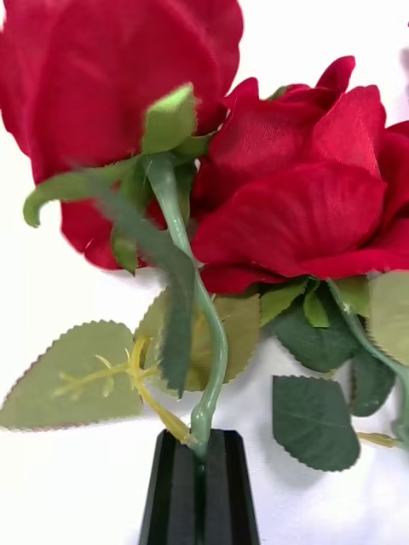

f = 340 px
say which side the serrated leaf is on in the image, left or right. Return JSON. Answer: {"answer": "right"}
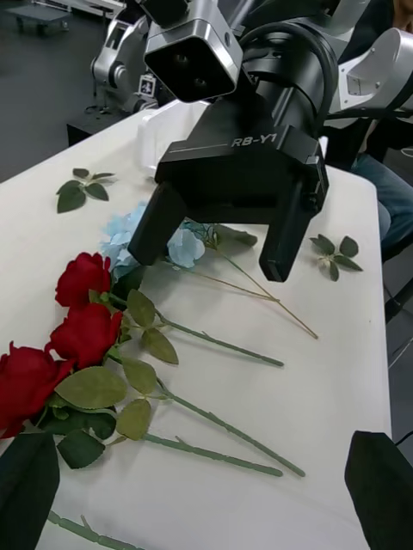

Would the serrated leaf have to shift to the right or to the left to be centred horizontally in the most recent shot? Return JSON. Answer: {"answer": "right"}
